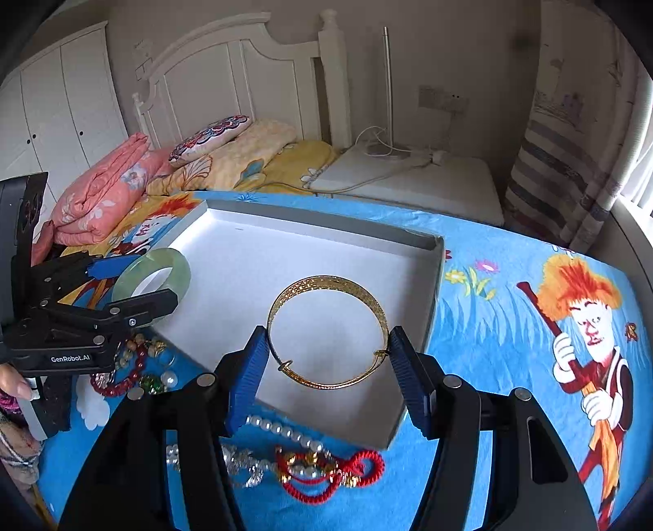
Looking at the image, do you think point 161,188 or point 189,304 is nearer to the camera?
point 189,304

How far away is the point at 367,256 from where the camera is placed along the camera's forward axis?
0.236m

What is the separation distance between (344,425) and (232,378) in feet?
0.311

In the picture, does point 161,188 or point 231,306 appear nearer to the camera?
point 231,306

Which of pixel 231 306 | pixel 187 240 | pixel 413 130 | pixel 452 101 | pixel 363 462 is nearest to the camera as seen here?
pixel 363 462

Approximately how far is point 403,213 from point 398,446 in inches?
9.37

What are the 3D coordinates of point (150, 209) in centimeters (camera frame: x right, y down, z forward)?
(-68.8, -23.4, 77.5)

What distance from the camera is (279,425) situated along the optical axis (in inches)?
5.37

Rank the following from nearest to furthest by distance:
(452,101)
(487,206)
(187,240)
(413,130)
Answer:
(187,240)
(487,206)
(452,101)
(413,130)

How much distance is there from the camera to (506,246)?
227 mm

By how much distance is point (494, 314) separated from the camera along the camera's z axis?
176mm

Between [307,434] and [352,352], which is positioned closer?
[307,434]

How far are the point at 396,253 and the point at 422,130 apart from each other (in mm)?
779

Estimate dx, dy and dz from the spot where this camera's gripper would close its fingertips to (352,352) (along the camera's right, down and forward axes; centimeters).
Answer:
(1.6, 2.2, 4.3)

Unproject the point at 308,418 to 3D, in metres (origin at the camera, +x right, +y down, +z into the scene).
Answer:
(-0.013, 0.095, 0.141)

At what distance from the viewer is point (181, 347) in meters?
0.185

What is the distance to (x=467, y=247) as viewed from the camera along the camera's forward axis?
23.2 cm

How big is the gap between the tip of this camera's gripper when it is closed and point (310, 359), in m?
0.052

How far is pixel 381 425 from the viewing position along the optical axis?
0.435 ft

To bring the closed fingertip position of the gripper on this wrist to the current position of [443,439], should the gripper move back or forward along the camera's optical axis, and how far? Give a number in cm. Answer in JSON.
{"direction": "back", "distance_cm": 7.9}

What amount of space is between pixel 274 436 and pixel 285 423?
0.041 ft

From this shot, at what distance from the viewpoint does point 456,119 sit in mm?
682

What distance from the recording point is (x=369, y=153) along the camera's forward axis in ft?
2.578

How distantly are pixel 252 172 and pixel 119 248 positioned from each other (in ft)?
1.852

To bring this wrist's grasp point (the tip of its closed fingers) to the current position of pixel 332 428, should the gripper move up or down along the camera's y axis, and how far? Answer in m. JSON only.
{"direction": "down", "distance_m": 0.062}

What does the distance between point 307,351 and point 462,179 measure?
688 mm

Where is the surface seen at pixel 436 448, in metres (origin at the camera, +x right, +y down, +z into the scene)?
(0.067, 0.110, 0.117)
